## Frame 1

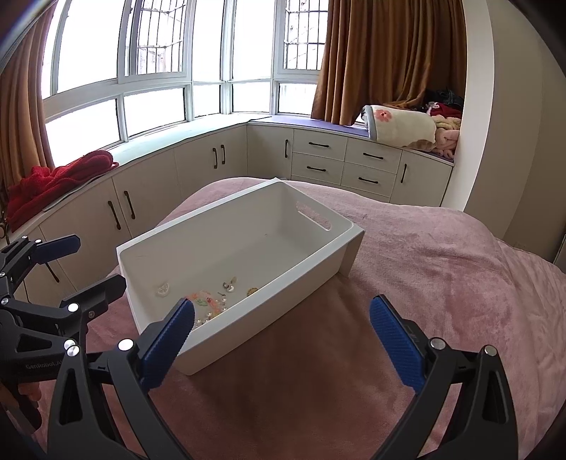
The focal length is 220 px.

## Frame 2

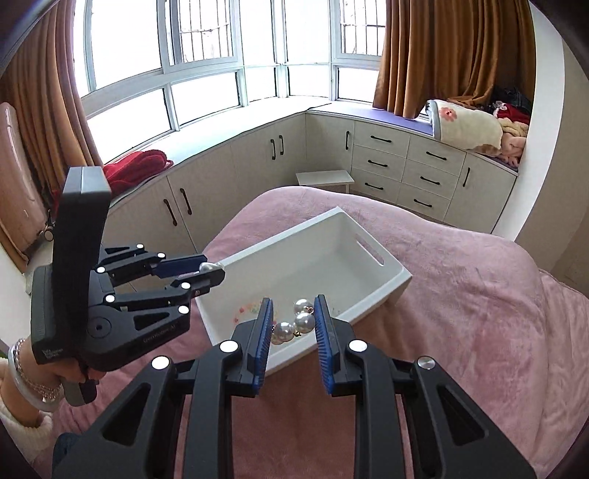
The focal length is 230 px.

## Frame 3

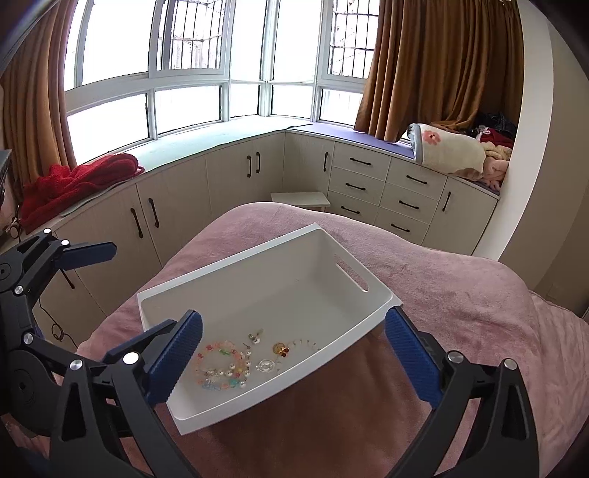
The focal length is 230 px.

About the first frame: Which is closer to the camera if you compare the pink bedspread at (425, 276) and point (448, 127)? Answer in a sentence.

Comparing the pink bedspread at (425, 276) with point (448, 127), the nearer to the camera is the pink bedspread at (425, 276).

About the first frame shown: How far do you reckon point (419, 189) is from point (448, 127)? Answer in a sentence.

In the real scene, point (419, 189) and point (448, 127) are separated by 0.484 m, point to point.

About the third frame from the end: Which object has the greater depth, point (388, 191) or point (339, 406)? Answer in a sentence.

Seen from the camera, of point (388, 191) and point (339, 406) the further one is point (388, 191).

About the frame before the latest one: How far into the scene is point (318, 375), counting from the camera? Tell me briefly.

Point (318, 375) lies at roughly 0.300 m from the camera.

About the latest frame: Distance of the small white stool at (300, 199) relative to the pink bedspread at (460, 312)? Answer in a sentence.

The 3D distance between the pink bedspread at (460, 312) and the small white stool at (300, 199) comes to 1.210 m.

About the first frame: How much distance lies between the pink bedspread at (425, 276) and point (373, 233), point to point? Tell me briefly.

Straight-line distance, the pink bedspread at (425, 276) to point (373, 233): 0.135 m.

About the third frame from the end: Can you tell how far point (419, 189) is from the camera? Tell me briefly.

In camera coordinates, point (419, 189) has a depth of 1.198 m.

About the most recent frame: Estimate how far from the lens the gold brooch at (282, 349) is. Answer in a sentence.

The range from the camera to the gold brooch at (282, 349) is 0.302 m.

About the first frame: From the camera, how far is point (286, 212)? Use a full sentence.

The distance from the camera to point (286, 212) comes out to 0.394 m.

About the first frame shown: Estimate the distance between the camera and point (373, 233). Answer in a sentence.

Relative to the camera, point (373, 233) sits at a depth of 0.404 m.

